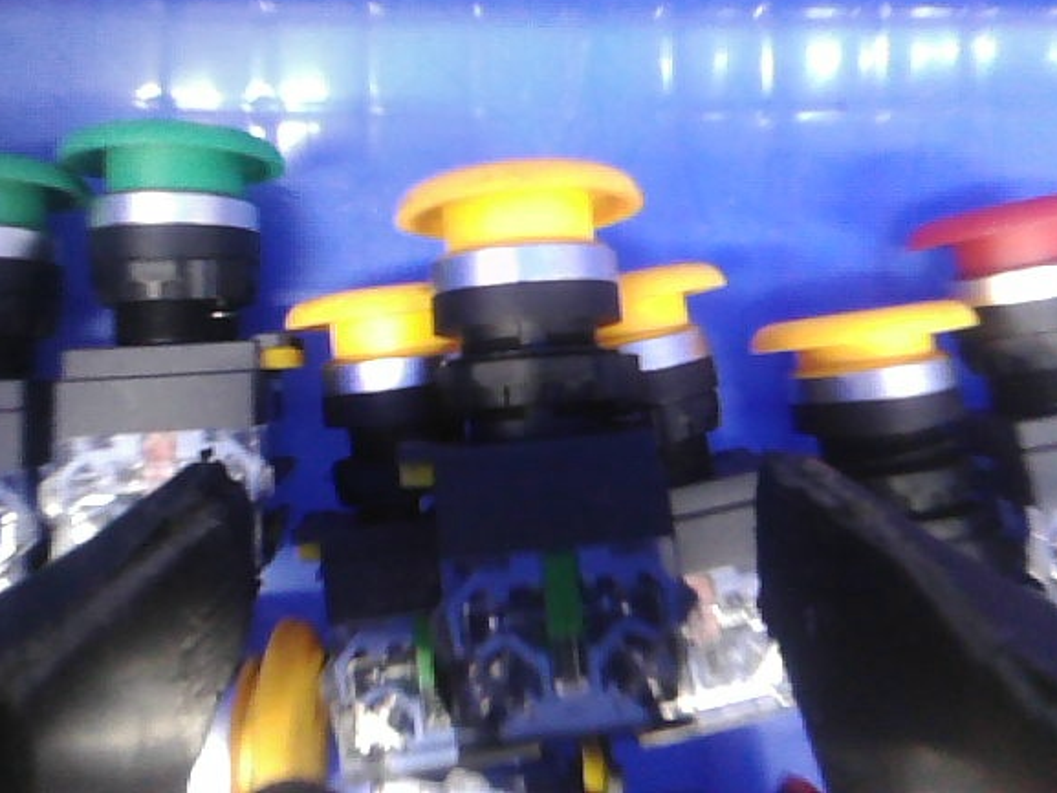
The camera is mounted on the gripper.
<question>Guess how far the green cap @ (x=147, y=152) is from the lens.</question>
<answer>15.3 cm.</answer>
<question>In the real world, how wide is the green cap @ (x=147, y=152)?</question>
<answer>1.2 cm.</answer>
